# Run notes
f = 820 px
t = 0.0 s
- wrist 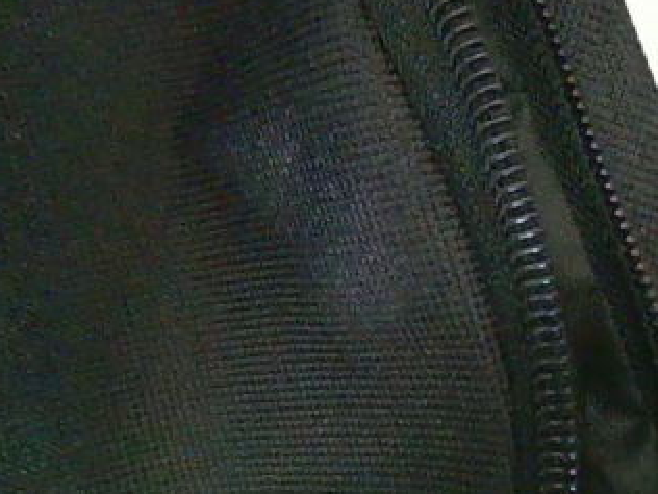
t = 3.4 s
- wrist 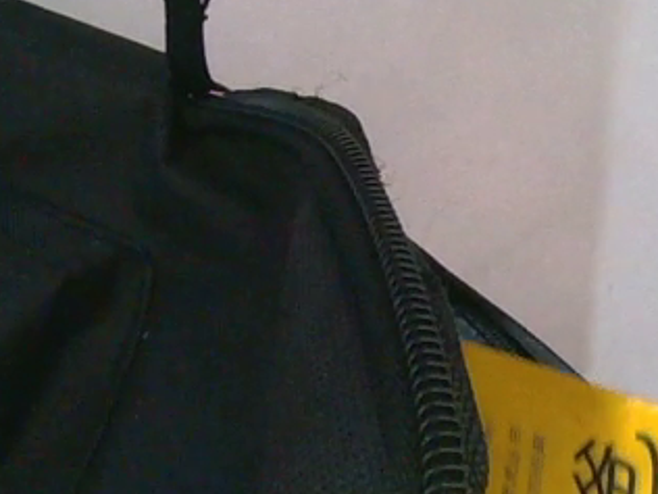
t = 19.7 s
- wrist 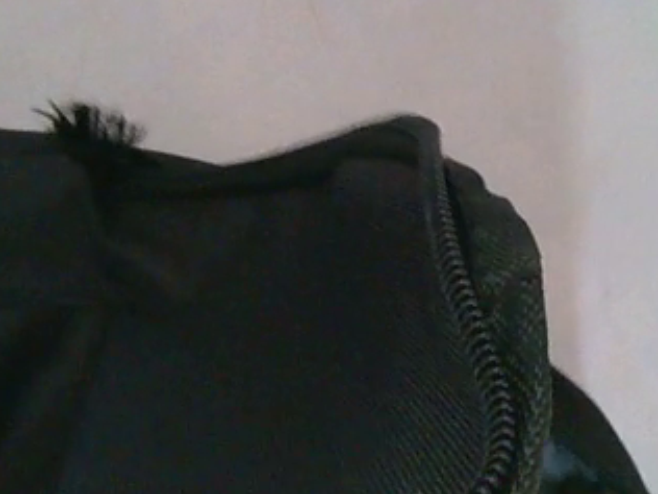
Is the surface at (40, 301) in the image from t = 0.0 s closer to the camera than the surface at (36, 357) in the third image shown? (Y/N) Y
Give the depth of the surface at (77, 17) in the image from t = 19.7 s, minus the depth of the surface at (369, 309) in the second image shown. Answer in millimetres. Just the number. 284
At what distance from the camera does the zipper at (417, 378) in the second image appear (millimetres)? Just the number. 89
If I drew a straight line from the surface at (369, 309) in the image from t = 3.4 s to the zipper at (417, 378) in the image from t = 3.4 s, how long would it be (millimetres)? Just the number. 13
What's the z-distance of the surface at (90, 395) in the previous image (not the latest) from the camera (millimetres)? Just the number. 271
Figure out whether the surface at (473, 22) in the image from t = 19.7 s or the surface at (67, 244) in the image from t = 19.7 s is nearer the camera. surface at (67, 244) in the image from t = 19.7 s
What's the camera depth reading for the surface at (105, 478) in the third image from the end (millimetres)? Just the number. 148
